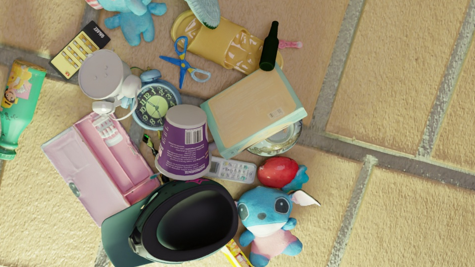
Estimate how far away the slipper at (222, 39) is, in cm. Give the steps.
Edges: (174, 20), (260, 59)
Real size parallel to the image plane: about 20.4 cm
Size in the image = sqrt((260 - 174)^2 + (59 - 20)^2) = 94 px
Focal length: about 460 px
Distance from the camera = focal length * real size / size in the image = 460 * 20.4 / 94 = 99.8 cm
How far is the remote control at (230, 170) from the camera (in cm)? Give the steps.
Edges: (210, 166), (255, 174)
Real size parallel to the image plane: about 10.7 cm
Size in the image = sqrt((255 - 210)^2 + (174 - 166)^2) = 46 px
Distance from the camera = focal length * real size / size in the image = 460 * 10.7 / 46 = 107.0 cm
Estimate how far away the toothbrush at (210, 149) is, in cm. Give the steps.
Edges: (151, 176), (211, 167)
Real size parallel to the image plane: about 13.8 cm
Size in the image = sqrt((211 - 151)^2 + (176 - 167)^2) = 61 px
Distance from the camera = focal length * real size / size in the image = 460 * 13.8 / 61 = 104.1 cm
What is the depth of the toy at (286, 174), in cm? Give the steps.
Edges: (259, 166), (307, 181)
Real size parallel to the image plane: about 11.7 cm
Size in the image = sqrt((307 - 259)^2 + (181 - 166)^2) = 50 px
Distance from the camera = focal length * real size / size in the image = 460 * 11.7 / 50 = 107.6 cm
